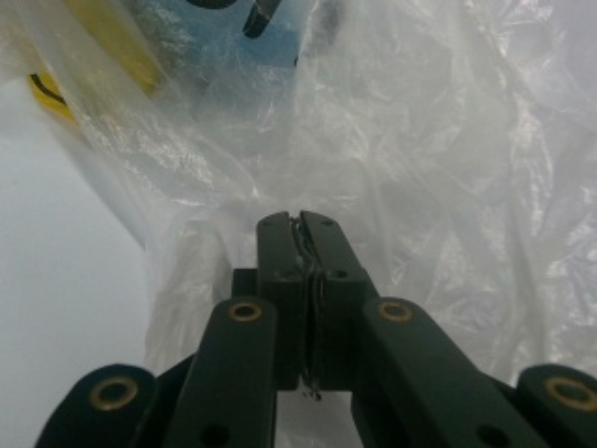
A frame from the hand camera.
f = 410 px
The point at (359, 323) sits 72 millimetres from the camera.
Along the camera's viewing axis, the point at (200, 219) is 110 millimetres out.
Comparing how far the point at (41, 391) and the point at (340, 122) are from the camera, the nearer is the point at (41, 391).
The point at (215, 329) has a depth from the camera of 66 millimetres.
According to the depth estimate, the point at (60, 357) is 105 millimetres from the camera.
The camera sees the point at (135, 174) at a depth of 119 millimetres.
